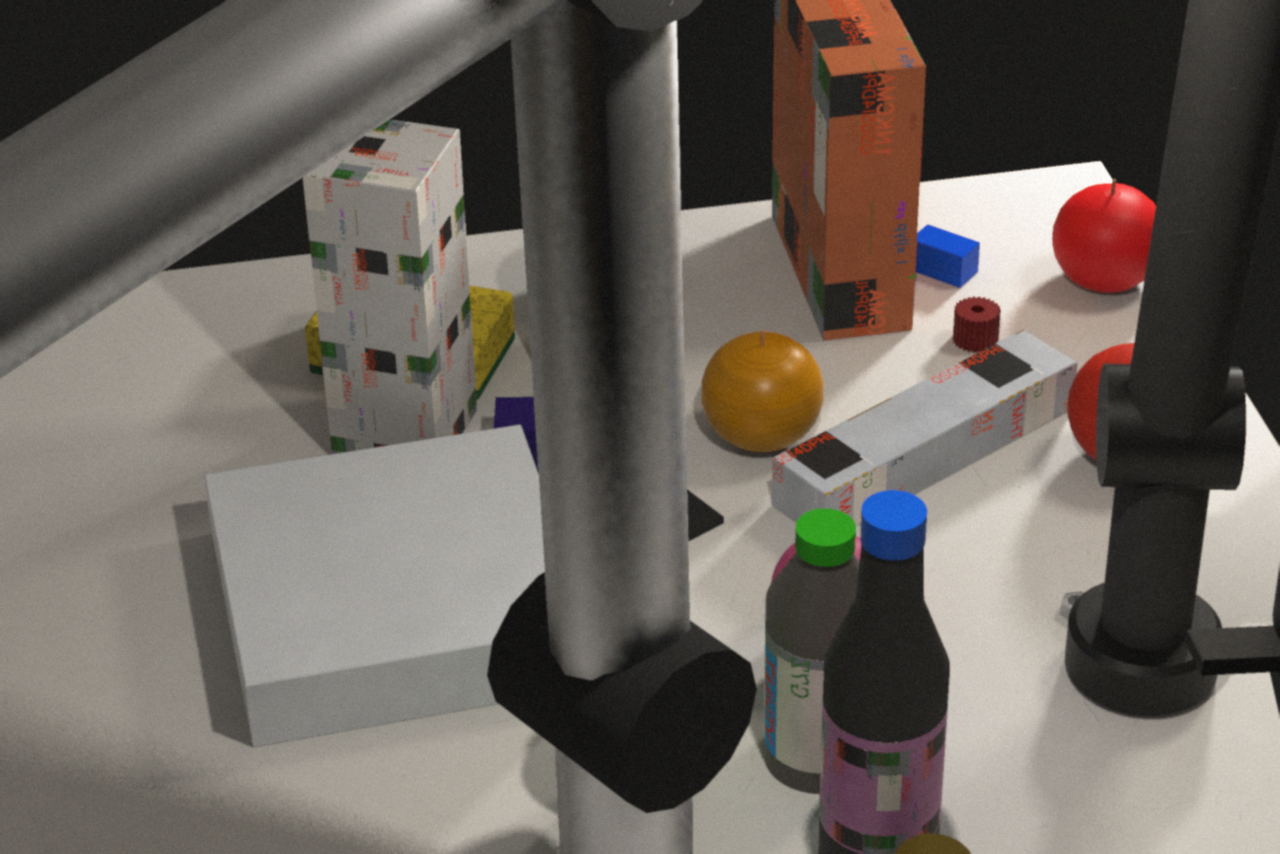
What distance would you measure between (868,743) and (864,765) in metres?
0.015

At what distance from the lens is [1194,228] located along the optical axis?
4.190 feet

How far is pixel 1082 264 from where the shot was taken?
178.4 cm

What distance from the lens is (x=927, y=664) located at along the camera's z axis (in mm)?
1297

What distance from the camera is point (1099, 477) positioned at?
143.1 centimetres

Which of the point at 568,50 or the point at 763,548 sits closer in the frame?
the point at 568,50

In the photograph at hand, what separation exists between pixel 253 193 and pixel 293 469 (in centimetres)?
69.4

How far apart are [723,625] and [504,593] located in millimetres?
130

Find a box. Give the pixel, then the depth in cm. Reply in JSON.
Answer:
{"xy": [927, 429], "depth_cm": 164.0}

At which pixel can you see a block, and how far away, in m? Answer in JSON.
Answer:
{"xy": [946, 256], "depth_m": 1.815}

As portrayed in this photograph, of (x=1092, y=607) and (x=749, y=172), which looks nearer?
(x=1092, y=607)

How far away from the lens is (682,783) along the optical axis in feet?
4.035

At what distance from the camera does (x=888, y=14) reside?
1.720m

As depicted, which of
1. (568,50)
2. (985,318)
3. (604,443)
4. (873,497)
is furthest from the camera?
(985,318)

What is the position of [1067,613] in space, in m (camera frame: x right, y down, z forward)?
(0.239, 0.104, 1.552)

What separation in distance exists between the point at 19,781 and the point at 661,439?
50.7 centimetres

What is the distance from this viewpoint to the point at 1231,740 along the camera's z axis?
4.837ft

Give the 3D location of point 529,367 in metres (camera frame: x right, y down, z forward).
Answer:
(-0.070, -0.038, 1.759)

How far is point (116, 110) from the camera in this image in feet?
2.941
